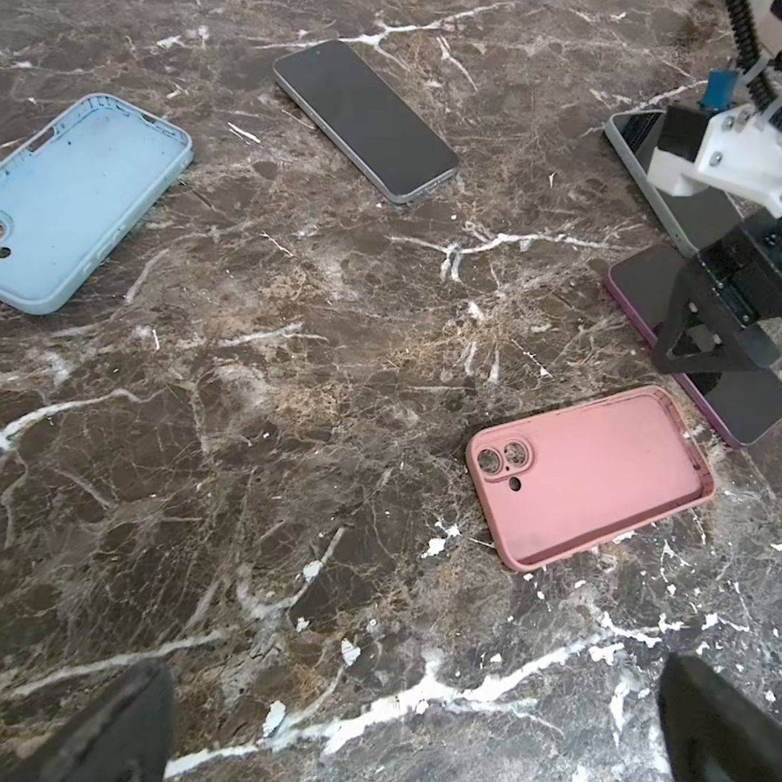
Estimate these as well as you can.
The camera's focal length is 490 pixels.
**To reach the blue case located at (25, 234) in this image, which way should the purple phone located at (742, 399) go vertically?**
Up.

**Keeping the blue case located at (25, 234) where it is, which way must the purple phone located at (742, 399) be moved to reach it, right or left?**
Left.

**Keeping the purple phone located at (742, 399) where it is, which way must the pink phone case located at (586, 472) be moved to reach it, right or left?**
Right.

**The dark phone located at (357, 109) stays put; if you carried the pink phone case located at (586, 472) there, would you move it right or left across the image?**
Left.

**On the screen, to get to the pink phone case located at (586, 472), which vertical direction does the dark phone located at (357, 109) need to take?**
Down.

